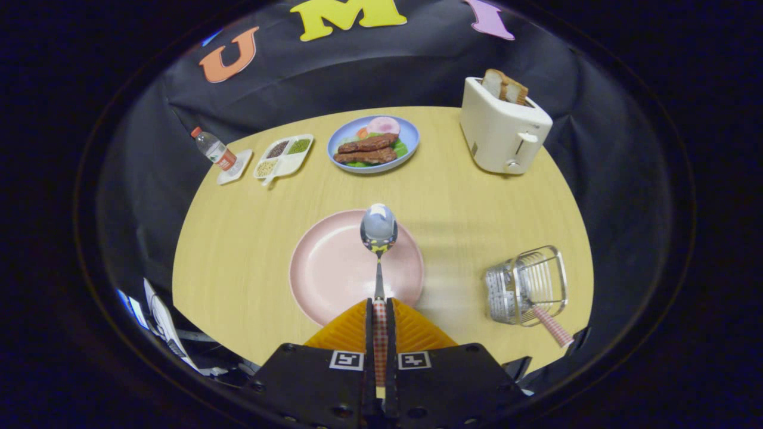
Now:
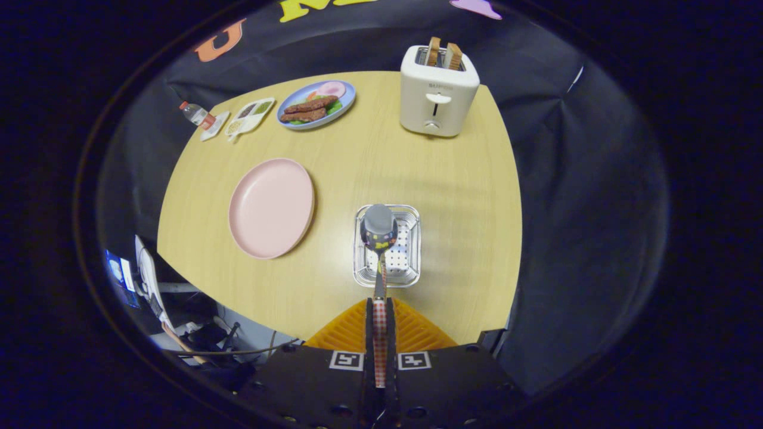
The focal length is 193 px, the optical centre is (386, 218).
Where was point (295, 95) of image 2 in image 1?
[341, 131]
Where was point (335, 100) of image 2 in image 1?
[396, 138]
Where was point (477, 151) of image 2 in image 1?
[543, 185]
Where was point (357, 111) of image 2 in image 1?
[425, 151]
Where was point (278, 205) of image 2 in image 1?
[364, 268]
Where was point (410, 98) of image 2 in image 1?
[499, 137]
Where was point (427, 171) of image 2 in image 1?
[516, 212]
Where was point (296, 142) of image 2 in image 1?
[364, 189]
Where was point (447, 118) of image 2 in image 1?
[526, 156]
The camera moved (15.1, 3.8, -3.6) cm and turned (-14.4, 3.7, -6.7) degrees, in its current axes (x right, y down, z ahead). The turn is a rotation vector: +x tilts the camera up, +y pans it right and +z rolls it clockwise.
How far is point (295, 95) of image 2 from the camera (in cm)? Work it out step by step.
Match in image 1: (341, 131)
Lens distortion: too large to triangulate
Estimated depth ≈ 37.3 cm
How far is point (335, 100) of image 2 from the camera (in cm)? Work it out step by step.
Match in image 1: (396, 138)
Lens distortion: too large to triangulate
Estimated depth ≈ 36.4 cm
